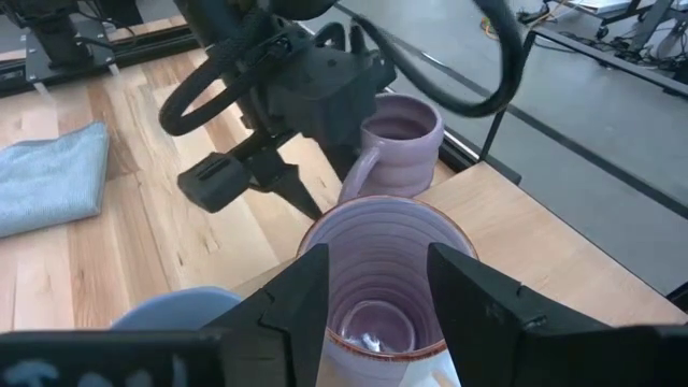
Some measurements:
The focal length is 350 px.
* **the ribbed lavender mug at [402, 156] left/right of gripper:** right
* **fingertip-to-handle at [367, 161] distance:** 17 centimetres
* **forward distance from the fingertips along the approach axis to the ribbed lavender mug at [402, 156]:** 18 centimetres
